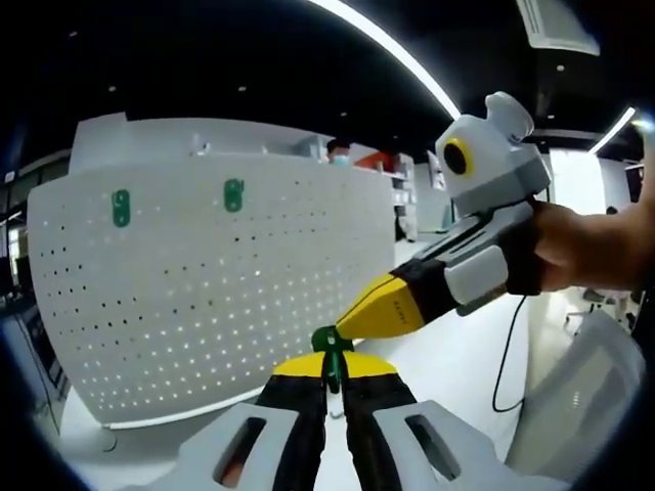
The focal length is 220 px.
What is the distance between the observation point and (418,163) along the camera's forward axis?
492.3cm

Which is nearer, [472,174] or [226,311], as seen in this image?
[472,174]

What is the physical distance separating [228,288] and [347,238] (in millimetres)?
232

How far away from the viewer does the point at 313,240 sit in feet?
1.171

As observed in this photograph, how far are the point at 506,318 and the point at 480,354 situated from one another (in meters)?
0.186

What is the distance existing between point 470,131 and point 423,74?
8.433 feet

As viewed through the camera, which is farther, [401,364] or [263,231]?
[401,364]

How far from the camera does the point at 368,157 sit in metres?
4.130

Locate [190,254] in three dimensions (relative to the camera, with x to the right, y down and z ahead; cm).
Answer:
(-17.5, 0.5, 23.1)

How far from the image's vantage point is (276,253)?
31.4 cm

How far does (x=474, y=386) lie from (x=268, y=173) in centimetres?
47.0

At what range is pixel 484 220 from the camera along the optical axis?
11.7 cm

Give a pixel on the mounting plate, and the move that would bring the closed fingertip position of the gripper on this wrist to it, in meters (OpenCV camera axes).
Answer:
(205, 297), offset (-0.162, 0.011, 0.121)

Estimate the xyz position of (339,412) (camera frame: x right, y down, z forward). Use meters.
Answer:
(0.011, 0.237, 0.252)

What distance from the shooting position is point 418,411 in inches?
1.92

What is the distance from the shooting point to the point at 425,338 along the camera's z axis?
430mm

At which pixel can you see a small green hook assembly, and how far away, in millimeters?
(329, 341), 120 millimeters

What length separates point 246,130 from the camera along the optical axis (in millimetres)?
2508

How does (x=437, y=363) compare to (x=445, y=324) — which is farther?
(x=445, y=324)
